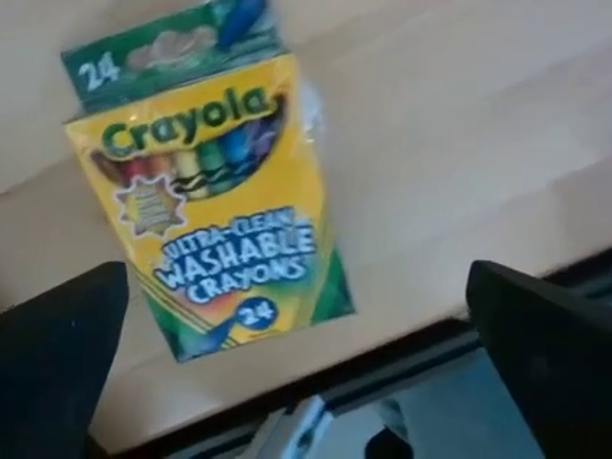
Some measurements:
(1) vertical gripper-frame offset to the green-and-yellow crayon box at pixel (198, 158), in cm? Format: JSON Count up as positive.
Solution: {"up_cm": 2.0}
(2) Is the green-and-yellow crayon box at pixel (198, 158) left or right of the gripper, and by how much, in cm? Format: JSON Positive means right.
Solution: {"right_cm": -2.6}
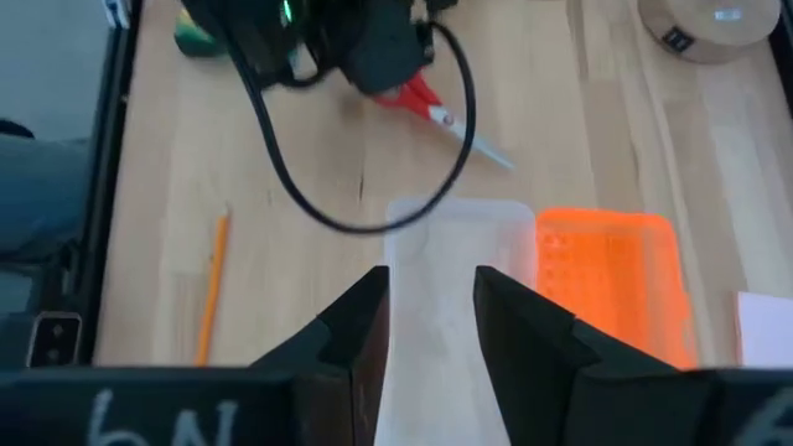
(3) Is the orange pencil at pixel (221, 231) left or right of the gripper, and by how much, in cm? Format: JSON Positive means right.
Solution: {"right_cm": -17.4}
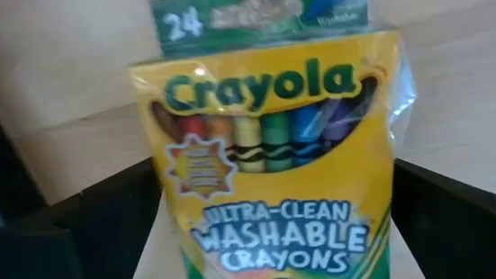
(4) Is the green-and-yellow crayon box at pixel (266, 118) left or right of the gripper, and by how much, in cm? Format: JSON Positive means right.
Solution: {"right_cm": -0.3}
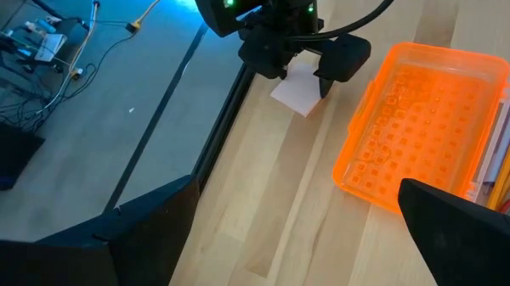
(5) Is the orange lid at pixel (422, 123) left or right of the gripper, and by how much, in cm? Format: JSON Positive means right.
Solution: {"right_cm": 17.5}
